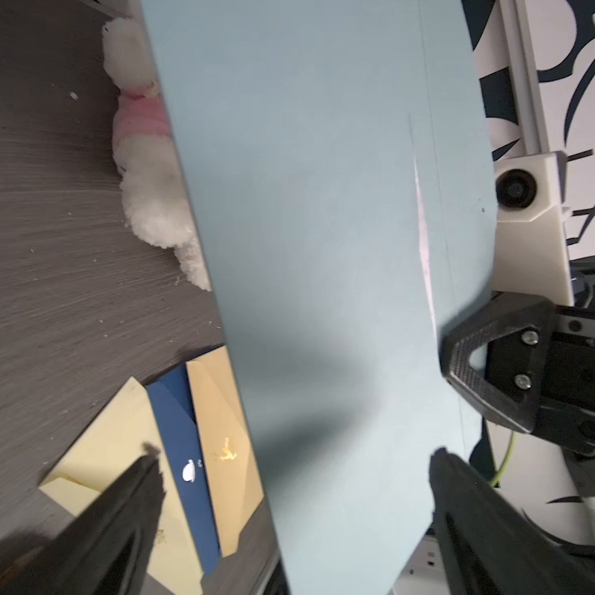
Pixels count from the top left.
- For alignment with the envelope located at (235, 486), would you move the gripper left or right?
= left
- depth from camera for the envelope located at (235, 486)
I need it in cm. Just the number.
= 40.0
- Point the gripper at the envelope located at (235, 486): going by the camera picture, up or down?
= down
